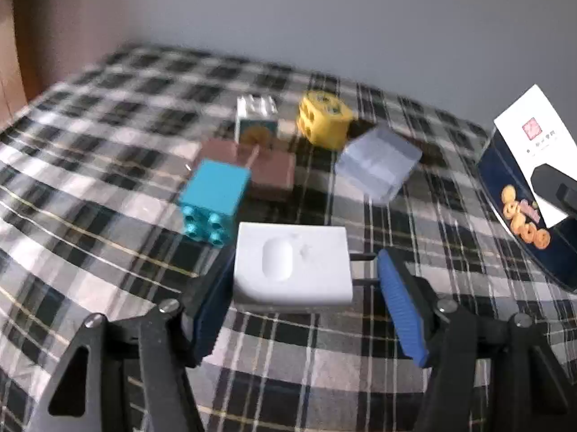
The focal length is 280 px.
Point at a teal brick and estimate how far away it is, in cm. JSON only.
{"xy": [212, 196], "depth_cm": 14.4}
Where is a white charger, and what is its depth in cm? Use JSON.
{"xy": [292, 269], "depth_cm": 10.2}
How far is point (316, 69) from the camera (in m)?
0.408
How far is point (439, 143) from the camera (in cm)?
32.7
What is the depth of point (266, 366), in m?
0.111
